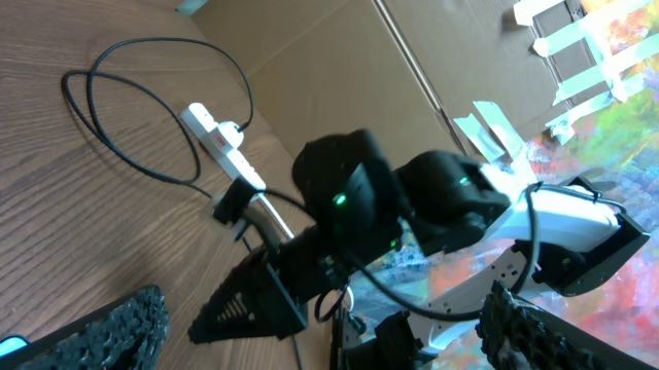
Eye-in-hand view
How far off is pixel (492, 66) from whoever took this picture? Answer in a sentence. The depth of pixel (492, 66) is 900 millimeters.
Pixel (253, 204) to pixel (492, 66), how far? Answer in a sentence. The real-world distance between pixel (253, 204) and pixel (492, 66) is approximately 736 millimeters.
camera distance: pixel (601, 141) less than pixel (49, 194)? nope
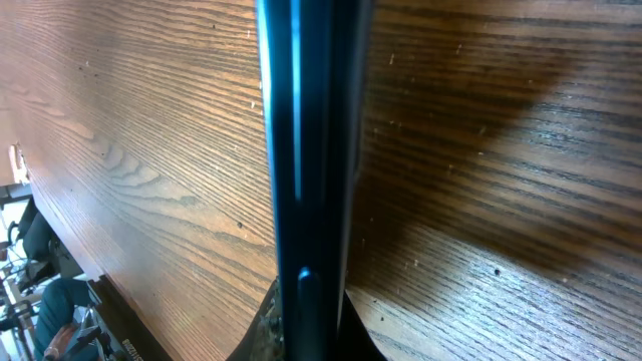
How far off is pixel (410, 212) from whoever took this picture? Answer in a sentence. The depth of pixel (410, 212) is 112 millimeters.
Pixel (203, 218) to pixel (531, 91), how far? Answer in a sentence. The real-world distance between pixel (203, 218) and pixel (531, 91) is approximately 189 millimeters.
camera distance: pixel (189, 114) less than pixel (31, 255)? yep
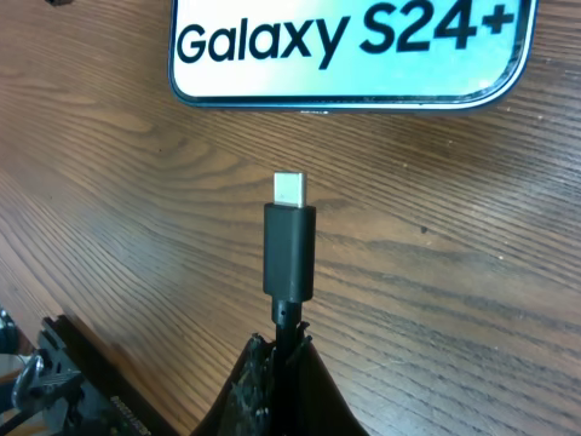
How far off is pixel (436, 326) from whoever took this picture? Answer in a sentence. The depth of pixel (436, 326) is 193 millimeters.
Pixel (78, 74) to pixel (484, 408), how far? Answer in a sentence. The real-world distance between pixel (78, 74) and pixel (484, 408) is approximately 439 millimeters.
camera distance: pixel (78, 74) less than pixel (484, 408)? nope
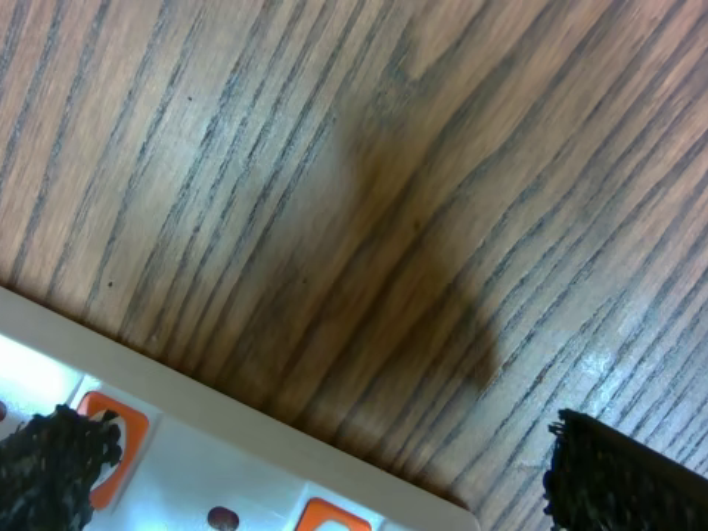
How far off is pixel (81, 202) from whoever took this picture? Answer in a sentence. The depth of pixel (81, 202) is 111 millimeters.
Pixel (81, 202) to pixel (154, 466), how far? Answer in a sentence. The real-world distance between pixel (81, 202) and pixel (154, 466) is approximately 63 millimeters.
